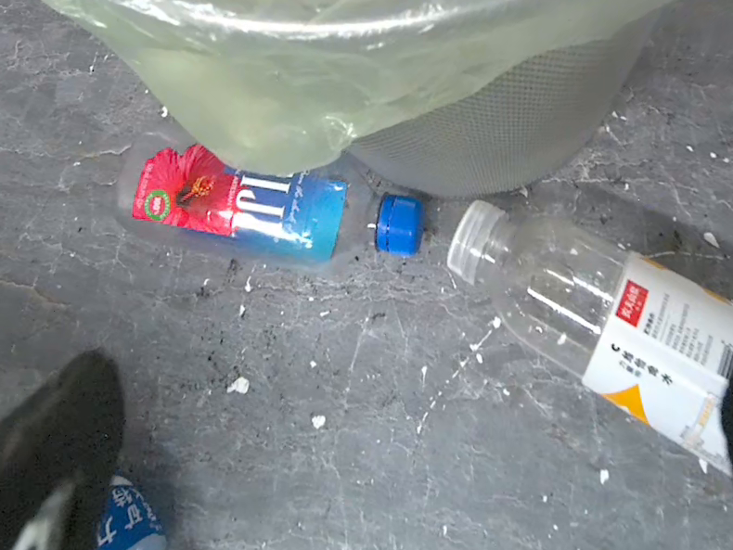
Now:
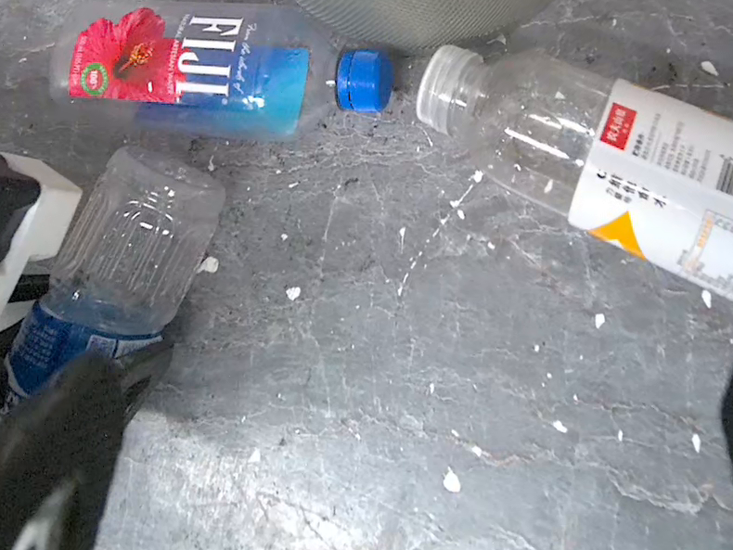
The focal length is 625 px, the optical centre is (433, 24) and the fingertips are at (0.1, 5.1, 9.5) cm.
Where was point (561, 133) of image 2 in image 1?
[574, 289]
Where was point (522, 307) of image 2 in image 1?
[532, 456]
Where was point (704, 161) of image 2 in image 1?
[707, 346]
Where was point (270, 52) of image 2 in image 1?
[319, 193]
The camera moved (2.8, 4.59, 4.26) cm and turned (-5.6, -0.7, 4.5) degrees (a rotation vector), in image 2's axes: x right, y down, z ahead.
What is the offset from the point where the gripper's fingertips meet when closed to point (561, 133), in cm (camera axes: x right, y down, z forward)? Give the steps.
In image 1: (574, 289)
Lens distortion: small, but non-square pixels can throw off triangulation
Depth by eye ≈ 26.8 cm
Right of the camera ≈ 5.5 cm
Down from the camera ≈ 4.3 cm
Offset = (right, down, depth) - fingertips = (5.5, 4.3, 26.8) - (0.1, 5.1, 9.5) = (5.4, -0.8, 17.3) cm
Is that point where the fingertips would close? no
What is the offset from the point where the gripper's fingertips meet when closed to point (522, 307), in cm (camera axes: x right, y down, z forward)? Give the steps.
In image 1: (532, 456)
Lens distortion: small, but non-square pixels can throw off triangulation
Depth by eye ≈ 30.7 cm
Right of the camera ≈ 4.4 cm
Down from the camera ≈ 13.0 cm
Offset = (right, down, depth) - fingertips = (4.4, 13.0, 30.7) - (0.1, 5.1, 9.5) = (4.3, 7.9, 21.2) cm
Is that point where the fingertips would close? no
